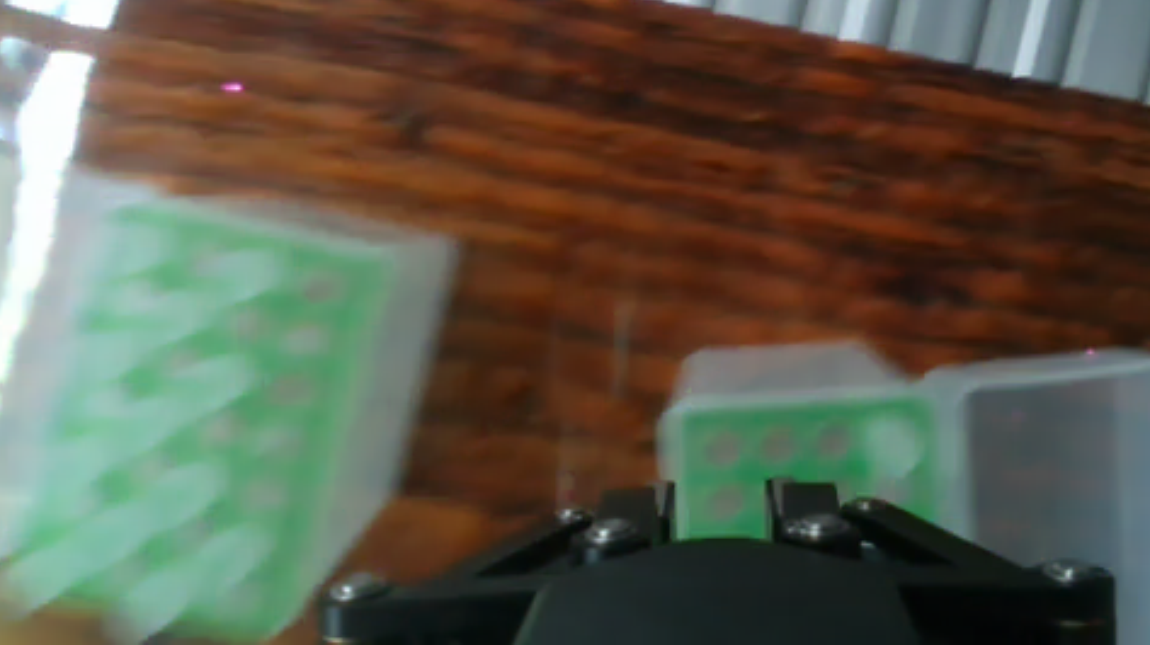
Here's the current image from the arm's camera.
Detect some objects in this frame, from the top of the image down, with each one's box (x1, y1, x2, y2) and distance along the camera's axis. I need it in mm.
- green pipette tip box: [7, 199, 454, 640], 347 mm
- green pipette tip box: [660, 342, 939, 538], 356 mm

